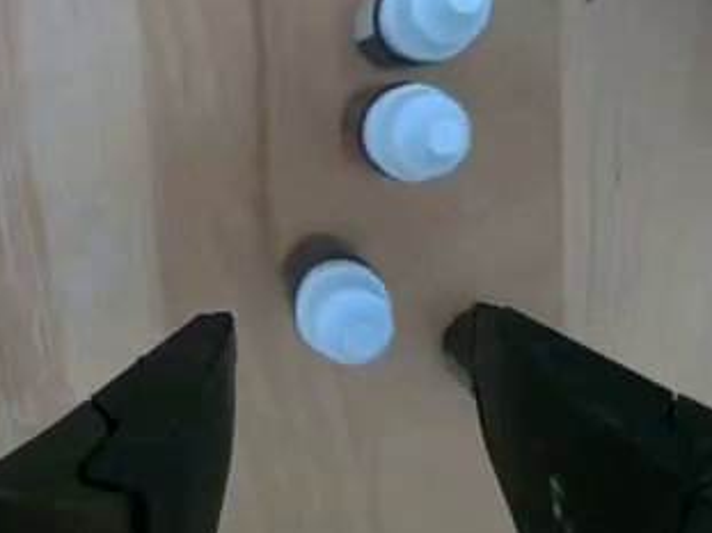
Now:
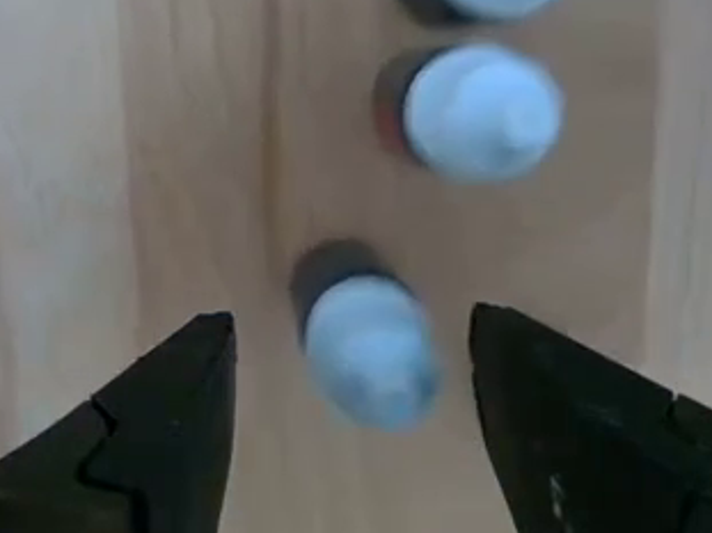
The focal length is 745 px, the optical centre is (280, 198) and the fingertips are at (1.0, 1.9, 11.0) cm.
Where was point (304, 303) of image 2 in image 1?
[292, 283]
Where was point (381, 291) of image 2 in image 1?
[350, 269]
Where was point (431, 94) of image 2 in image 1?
[380, 121]
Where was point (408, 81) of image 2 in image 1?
[364, 111]
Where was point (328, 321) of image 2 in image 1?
[311, 293]
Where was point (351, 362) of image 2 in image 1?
[329, 321]
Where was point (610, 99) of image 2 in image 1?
[520, 117]
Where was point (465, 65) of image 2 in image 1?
[402, 99]
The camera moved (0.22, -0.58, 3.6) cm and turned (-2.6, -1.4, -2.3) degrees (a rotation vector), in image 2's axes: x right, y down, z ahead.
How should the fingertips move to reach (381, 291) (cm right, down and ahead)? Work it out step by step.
Match in image 1: (350, 269)
Lens distortion: small
Without the rotation = (350, 269) rotated by (2.6, 1.4, 2.3) degrees = (366, 238)
Shift in y = 238 - 291 = -53 px
Pixels from centre = 238 - 198 = 40 px
Depth = (focal length * move down - pixels from centre * move ahead) / shift = (745 * (-0.58) - 40 * 3.6) / (-53) = (-432.1 - 144) / (-53) = -576.1 / (-53) = 10.9 cm
Right of the camera = (x - centre x) * depth / focal length = (381 - 280) * 10.9 / 745 = 1.5 cm
Down from the camera = (y - centre y) * depth / focal length = (291 - 198) * 10.9 / 745 = 1.4 cm
Offset = (right, down, depth) - fingertips = (1.5, 1.4, 10.9) - (1.0, 1.9, 11.0) = (0.5, -0.5, -0.1) cm
Would the fingertips close on that exact spot? yes
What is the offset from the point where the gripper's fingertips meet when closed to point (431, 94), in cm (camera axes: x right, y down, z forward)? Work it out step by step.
Match in image 1: (380, 121)
Lens distortion: small
Without the rotation = (380, 121) rotated by (2.6, 1.4, 2.3) degrees = (403, 91)
Shift in x = 403 - 431 = -28 px
Pixels from centre = 403 - 280 = 123 px
Depth = (focal length * move right - pixels from centre * move ahead) / shift = (745 * 0.22 - 123 * 3.6) / (-28) = (163.9 - 442.8) / (-28) = -278.9 / (-28) = 10.0 cm
Right of the camera = (x - centre x) * depth / focal length = (431 - 280) * 10.0 / 745 = 2.0 cm
Down from the camera = (y - centre y) * depth / focal length = (94 - 198) * 10.0 / 745 = -1.4 cm
Offset = (right, down, depth) - fingertips = (2.0, -1.4, 10.0) - (1.0, 1.9, 11.0) = (1.0, -3.3, -1.0) cm
Would the fingertips close on that exact spot? no
